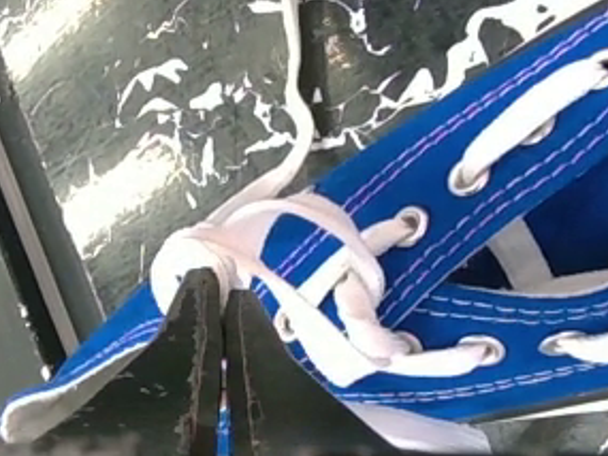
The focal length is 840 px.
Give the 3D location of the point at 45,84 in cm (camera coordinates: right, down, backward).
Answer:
(-10.1, -5.6, -31.8)

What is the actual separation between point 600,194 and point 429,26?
0.081 m

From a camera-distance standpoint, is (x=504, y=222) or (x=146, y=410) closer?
(x=146, y=410)

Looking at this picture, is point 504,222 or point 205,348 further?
point 504,222

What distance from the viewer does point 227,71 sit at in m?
0.270

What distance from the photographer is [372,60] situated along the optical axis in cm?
24.1

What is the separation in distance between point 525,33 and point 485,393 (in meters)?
0.092

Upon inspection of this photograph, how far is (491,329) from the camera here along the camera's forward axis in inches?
6.77

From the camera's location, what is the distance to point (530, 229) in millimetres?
181

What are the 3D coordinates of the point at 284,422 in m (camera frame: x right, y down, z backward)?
(-0.002, 0.020, -0.086)

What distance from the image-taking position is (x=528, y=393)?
0.630 feet

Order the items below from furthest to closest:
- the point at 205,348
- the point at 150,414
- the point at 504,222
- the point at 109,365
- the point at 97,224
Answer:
the point at 97,224 → the point at 109,365 → the point at 504,222 → the point at 205,348 → the point at 150,414

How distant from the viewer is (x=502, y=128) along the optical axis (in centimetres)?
17.0

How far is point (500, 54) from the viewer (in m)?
0.221

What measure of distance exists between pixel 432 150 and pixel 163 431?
115 millimetres

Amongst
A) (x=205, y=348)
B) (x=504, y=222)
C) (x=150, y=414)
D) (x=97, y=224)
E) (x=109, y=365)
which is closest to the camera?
(x=150, y=414)

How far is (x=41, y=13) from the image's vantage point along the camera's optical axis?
31.4 centimetres

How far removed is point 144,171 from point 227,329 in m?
0.185

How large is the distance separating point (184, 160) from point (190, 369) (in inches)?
7.50

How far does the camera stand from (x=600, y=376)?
186mm

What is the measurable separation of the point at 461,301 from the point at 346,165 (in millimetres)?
51

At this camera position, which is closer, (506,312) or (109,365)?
(506,312)

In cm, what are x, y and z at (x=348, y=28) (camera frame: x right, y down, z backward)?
(1.3, -5.8, -24.3)
